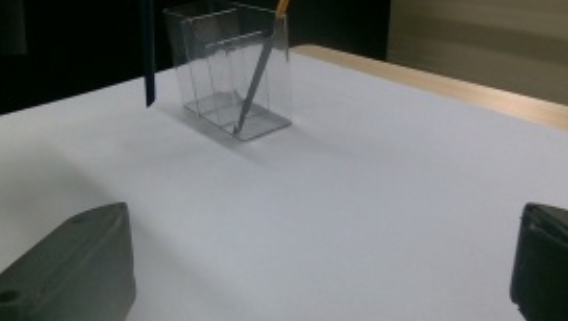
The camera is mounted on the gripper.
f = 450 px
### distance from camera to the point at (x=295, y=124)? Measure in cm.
44.2 cm

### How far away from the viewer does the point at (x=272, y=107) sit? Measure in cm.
42.2 cm

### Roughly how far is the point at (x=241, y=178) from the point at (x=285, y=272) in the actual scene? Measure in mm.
116 mm

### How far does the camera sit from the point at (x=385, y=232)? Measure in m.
0.288 m

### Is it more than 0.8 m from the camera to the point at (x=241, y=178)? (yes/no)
No

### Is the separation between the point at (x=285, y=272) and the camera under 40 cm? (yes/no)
Yes

